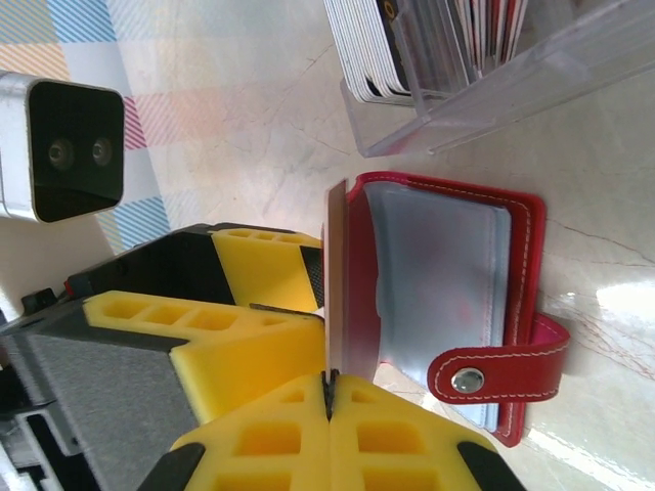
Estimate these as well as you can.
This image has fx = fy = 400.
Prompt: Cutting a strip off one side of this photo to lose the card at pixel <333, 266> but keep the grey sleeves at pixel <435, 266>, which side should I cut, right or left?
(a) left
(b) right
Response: (a)

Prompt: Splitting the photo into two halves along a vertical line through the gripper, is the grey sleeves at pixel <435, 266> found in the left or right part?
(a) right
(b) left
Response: (a)

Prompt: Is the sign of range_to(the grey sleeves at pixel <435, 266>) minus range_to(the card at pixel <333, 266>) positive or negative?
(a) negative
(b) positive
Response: (b)

